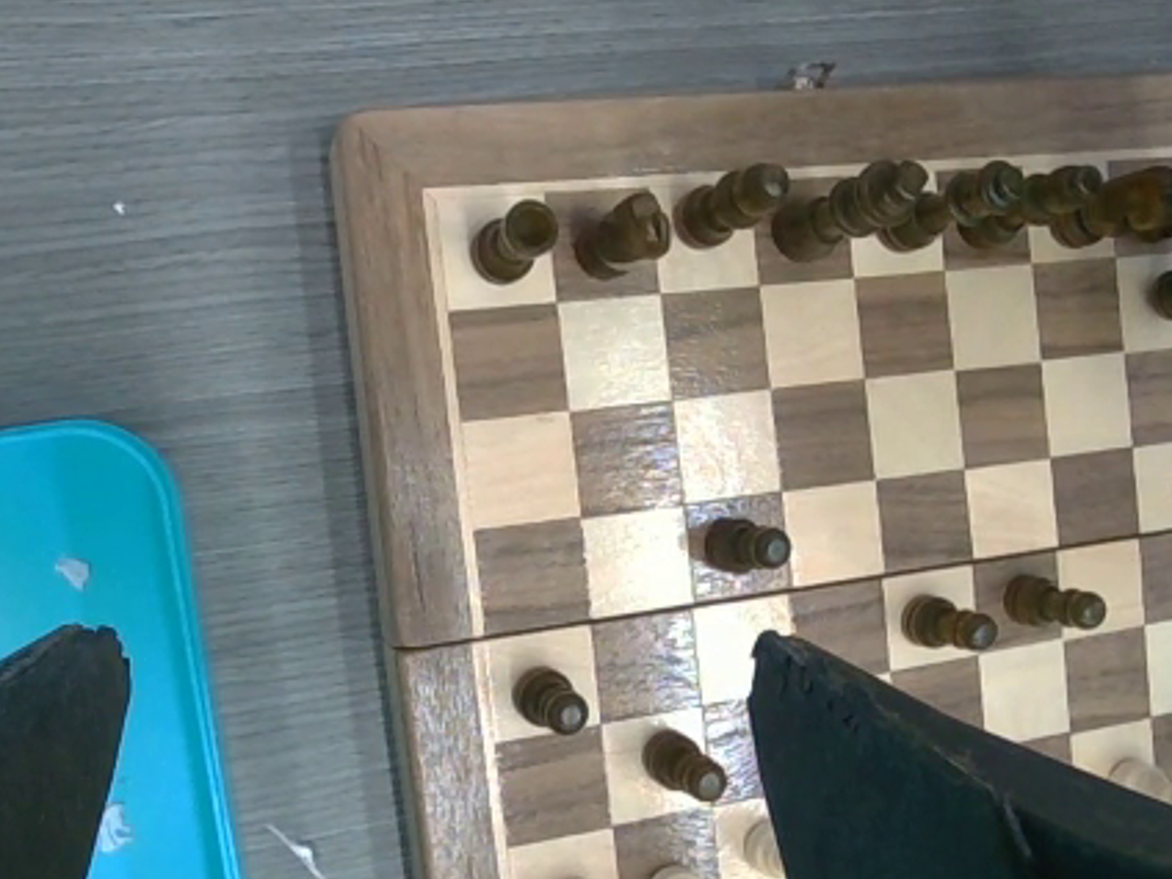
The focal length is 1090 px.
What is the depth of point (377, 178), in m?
0.28
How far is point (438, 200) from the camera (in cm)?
28.9
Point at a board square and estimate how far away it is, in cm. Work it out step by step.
Location: (626, 446)
Edges: (620, 406), (632, 510)
Size in pixels = √((632 − 620)² + (510 − 406)²) = 105 px
Physical size ≈ 2.9 cm
Depth = focal length × physical size ÷ size in pixels = 1090 × 2.9 ÷ 105 = 30.1 cm
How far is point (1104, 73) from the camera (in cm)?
36.1
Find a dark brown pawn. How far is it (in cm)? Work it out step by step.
Location: (673, 761)
Edges: (650, 739), (718, 800)
Size in pixels = √((718 − 650)² + (800 − 739)²) = 91 px
Physical size ≈ 2.6 cm
Depth = focal length × physical size ÷ size in pixels = 1090 × 2.6 ÷ 91 = 31.1 cm
